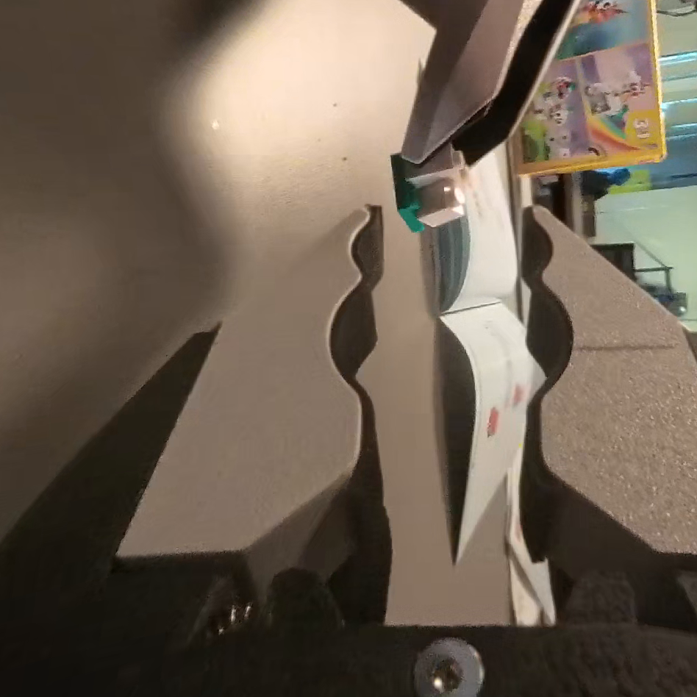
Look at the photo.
### Distance from camera: which is greater, the yellow-edged set box at (596,72) or the spot at pixel (476,178)?
yellow-edged set box at (596,72)

### Distance from camera: which is greater, the spot at pixel (348,337) or the spot at pixel (223,513)?
spot at pixel (348,337)

### Distance from camera: which is greater, the spot at pixel (590,464) or the spot at pixel (499,309)?
spot at pixel (499,309)

### Distance from camera: which is greater, the spot at pixel (289,400) or the spot at pixel (205,675)?
spot at pixel (289,400)

### Calculate the distance from the spot at pixel (476,178) to the yellow-edged set box at (596,72). In millimetres, please. Digits only.
295

